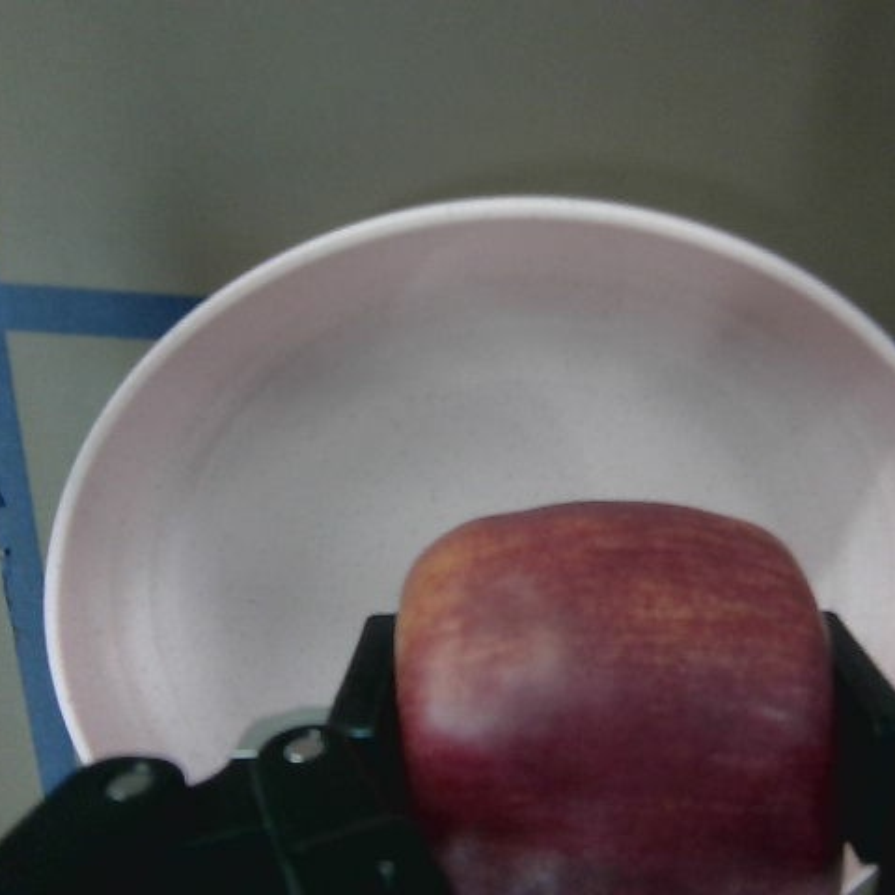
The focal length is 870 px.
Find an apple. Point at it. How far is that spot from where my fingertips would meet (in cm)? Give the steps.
Where the fingertips would meet: at (602, 656), depth ≈ 15.9 cm
Apple: at (612, 662), depth ≈ 11.5 cm
Forward = object depth - fingertip depth = 11.5 - 15.9 = -4.4 cm
Right of the fingertips ≈ -0.2 cm
Down from the fingertips ≈ -1.0 cm
Straight-line distance = √(forward² + right² + down²) = √((-4.4)² + (-0.2)² + (-1.0)²) = 4.5 cm
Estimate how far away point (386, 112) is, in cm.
16.4
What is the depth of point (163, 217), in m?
0.17
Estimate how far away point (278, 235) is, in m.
0.17
